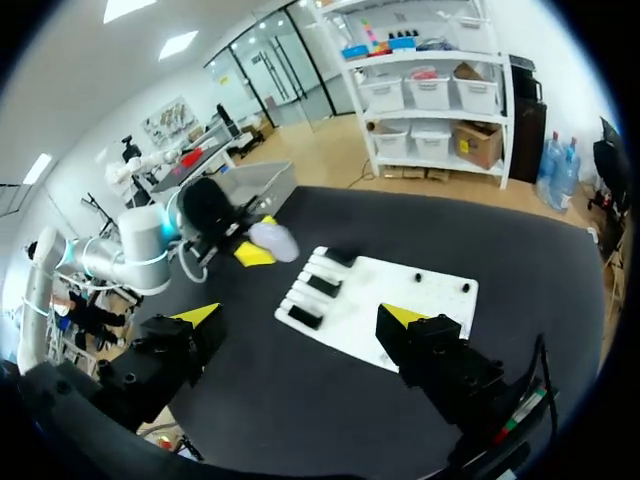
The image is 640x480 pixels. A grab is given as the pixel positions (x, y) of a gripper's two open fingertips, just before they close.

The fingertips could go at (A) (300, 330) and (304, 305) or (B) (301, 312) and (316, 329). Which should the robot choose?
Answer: A

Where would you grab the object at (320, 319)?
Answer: [[302, 331], [315, 309]]

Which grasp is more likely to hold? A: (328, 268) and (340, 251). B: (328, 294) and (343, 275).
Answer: A

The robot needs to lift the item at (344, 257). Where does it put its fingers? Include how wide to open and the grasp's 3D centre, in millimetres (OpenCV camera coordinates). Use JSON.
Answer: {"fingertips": [[323, 260], [365, 265]], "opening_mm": 78, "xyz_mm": [61, 51, 359]}

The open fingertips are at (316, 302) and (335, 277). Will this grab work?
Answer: Yes

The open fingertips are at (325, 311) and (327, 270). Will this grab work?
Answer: Yes

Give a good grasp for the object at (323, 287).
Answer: [[320, 300], [332, 279]]

